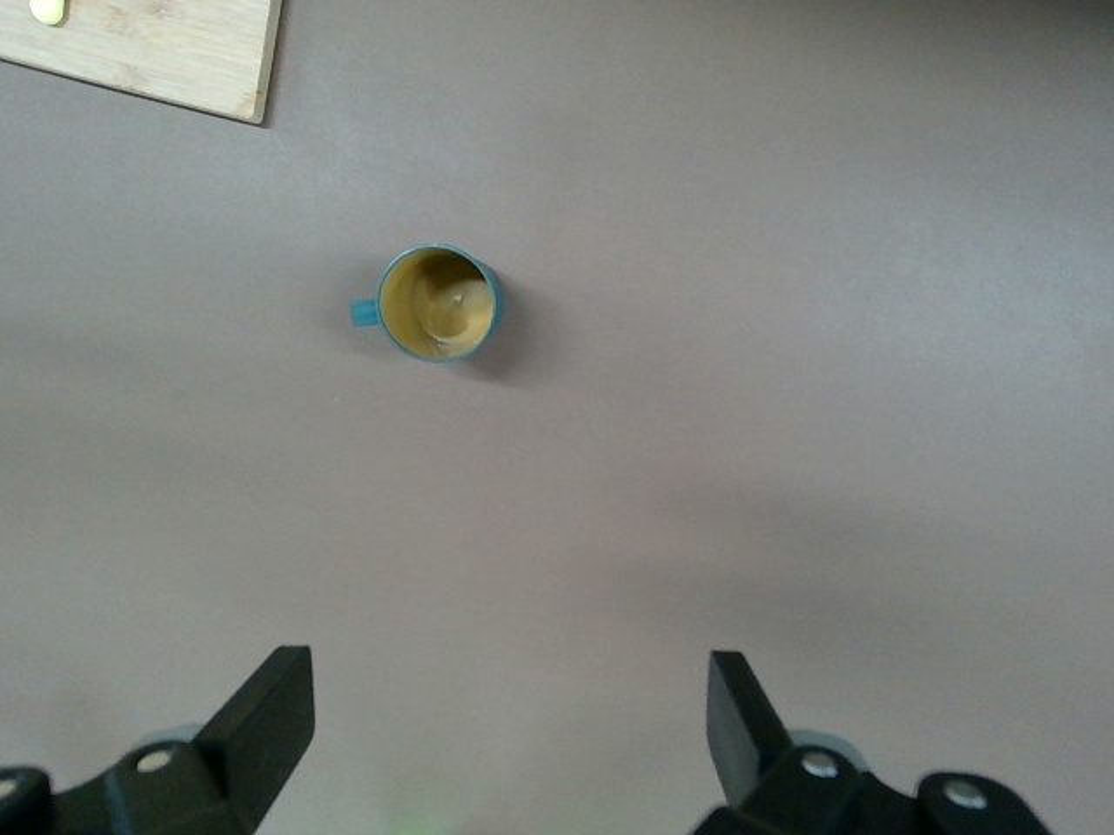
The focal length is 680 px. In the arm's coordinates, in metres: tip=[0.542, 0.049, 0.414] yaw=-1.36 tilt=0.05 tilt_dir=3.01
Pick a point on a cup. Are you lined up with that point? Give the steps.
Cup: pixel (439, 296)
Where the gripper would land: (552, 409)
Error right in the image ≈ -0.092 m
Error up in the image ≈ 0.096 m
Image right, in the arm's axes = (cos(yaw), sin(yaw)) = (cos(-1.36), sin(-1.36)) = (0.209, -0.978)
Image up, in the arm's axes = (-sin(yaw), cos(yaw)) = (0.978, 0.209)
Move = error right * image right + error up * image up = -0.092 * (0.209, -0.978) + 0.096 * (0.978, 0.209) = (0.075, 0.110) m
New position = tip + move = (0.542, 0.049) + (0.075, 0.110) = (0.617, 0.159) m
Length of the move = sqrt(0.075^2 + 0.110^2) = 0.133 m
Lined up (within 0.02 m)? 0.133 >= 0.02, so no
